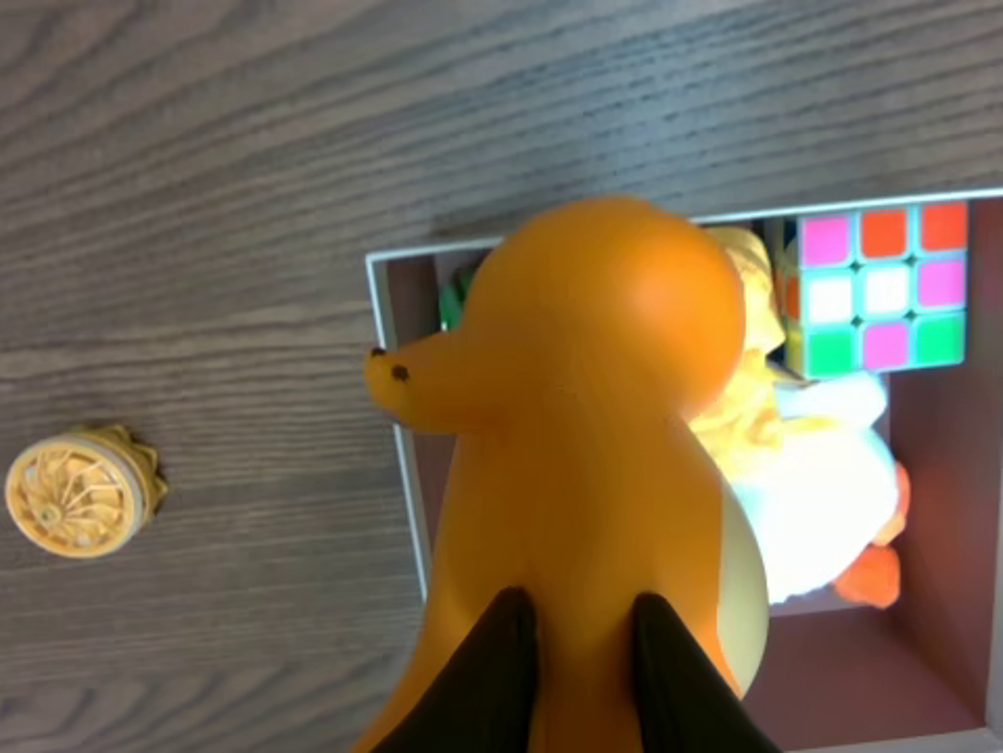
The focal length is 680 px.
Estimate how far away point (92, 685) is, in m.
0.315
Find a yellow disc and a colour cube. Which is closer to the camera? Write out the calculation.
Yellow disc: pixel (84, 484), depth: about 26.8 cm
Colour cube: pixel (872, 262), depth: about 22.2 cm
Comparison: 22.2 < 26.8
Closer: colour cube
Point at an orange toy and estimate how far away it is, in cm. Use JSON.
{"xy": [590, 519], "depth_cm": 8.7}
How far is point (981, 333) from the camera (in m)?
0.218
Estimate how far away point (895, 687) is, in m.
0.264
